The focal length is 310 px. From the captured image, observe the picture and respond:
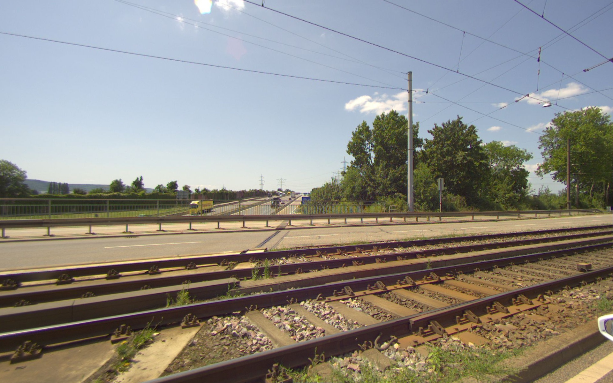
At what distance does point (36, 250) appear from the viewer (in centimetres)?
941

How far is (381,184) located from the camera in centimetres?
2943

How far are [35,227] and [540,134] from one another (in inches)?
2859

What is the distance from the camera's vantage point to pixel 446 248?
9.79 m

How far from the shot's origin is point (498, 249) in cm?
873

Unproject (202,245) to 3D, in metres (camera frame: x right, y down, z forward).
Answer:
(-3.54, 1.64, 10.42)

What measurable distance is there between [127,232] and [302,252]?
9.70 m

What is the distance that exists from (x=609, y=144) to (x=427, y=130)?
46.7 metres

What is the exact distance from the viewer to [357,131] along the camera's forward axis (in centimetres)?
3439

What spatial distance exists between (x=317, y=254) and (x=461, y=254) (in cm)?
355

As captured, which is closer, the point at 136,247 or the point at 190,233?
the point at 136,247

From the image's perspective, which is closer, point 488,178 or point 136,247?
point 136,247

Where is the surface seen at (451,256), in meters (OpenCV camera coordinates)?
(3.37, 1.43, 7.41)

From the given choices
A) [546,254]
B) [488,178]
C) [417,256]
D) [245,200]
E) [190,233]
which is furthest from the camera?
[488,178]

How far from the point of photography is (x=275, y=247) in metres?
10.0

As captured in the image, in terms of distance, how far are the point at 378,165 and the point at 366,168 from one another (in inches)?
128

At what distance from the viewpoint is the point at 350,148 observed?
3444 cm

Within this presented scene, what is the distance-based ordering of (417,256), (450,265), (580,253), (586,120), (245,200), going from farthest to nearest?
(586,120) → (245,200) → (580,253) → (417,256) → (450,265)

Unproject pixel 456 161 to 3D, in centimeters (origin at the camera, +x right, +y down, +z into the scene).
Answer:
(1579, -327, 3362)

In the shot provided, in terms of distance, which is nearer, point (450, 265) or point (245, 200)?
point (450, 265)

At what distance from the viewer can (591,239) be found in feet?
36.9

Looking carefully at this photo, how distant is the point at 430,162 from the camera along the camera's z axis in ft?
117

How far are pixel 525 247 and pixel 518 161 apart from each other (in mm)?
41712
